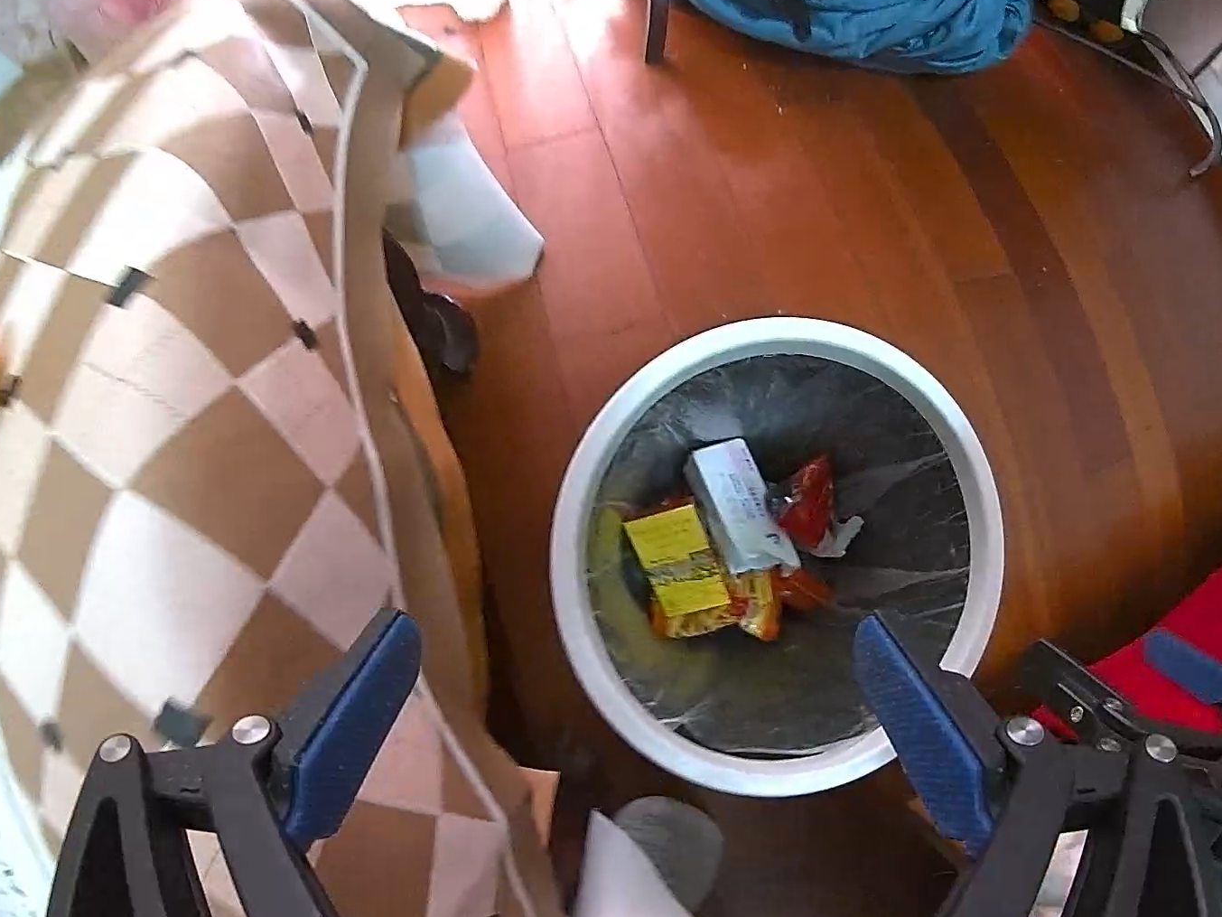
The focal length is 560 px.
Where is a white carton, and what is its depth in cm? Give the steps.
Position in the image: (722, 475)
Edge pixels: (708, 446), (765, 568)
Apparent span = √((765 − 708)² + (568 − 446)²) = 135 px
Real span ≈ 10.2 cm
Distance = focal length × real span ÷ apparent span = 560 × 10.2 ÷ 135 = 42.3 cm
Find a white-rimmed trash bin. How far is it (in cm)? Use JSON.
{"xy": [732, 712], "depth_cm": 30.5}
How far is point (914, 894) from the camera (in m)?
0.455
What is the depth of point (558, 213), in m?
0.582
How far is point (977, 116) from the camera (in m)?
0.633
